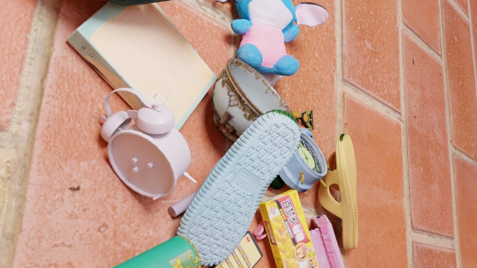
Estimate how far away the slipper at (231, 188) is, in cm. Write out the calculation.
Opposite edges: (292, 117), (201, 264)
Actual size across the line of sight: about 26.7 cm
Size in the image = sqrt((292 - 201)^2 + (264 - 117)^2) = 173 px
Focal length: about 430 px
Depth = focal length * actual size / size in the image = 430 * 26.7 / 173 = 66.4 cm
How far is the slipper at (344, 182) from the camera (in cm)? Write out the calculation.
Opposite edges: (341, 133), (346, 250)
Actual size across the line of sight: about 24.7 cm
Size in the image = sqrt((346 - 341)^2 + (250 - 133)^2) = 117 px
Depth = focal length * actual size / size in the image = 430 * 24.7 / 117 = 90.8 cm
